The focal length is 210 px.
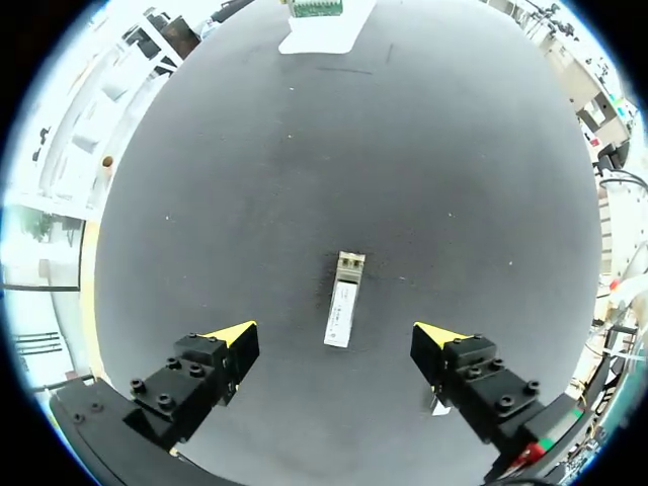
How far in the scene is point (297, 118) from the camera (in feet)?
0.478

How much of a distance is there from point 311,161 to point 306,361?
138 mm

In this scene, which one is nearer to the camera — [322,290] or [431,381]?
[431,381]

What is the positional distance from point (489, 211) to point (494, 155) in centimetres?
5.3

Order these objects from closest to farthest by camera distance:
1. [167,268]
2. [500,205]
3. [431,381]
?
[431,381]
[500,205]
[167,268]

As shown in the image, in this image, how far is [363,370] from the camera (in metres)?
0.123

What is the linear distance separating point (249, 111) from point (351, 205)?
129 mm

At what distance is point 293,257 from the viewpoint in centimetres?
13.5

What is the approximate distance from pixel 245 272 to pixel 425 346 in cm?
12.0

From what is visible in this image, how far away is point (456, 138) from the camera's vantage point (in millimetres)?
131

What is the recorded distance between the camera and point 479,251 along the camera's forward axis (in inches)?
4.82

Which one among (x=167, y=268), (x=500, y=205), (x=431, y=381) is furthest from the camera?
(x=167, y=268)

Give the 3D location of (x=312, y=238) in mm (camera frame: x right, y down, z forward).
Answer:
(-14, -6, 135)

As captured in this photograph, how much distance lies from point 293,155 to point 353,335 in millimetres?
131

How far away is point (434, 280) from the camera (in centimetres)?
12.5

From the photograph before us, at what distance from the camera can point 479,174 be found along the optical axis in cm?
12.7

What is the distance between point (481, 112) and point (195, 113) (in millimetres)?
288

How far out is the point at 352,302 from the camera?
0.123 m

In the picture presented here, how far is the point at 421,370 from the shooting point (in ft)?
0.277

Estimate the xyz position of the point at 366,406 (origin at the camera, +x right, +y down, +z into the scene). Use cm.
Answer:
(2.3, 11.3, 12.0)

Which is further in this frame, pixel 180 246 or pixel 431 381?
pixel 180 246

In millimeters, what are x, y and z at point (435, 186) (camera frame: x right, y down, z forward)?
(70, -42, 130)

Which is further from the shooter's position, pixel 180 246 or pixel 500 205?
pixel 180 246
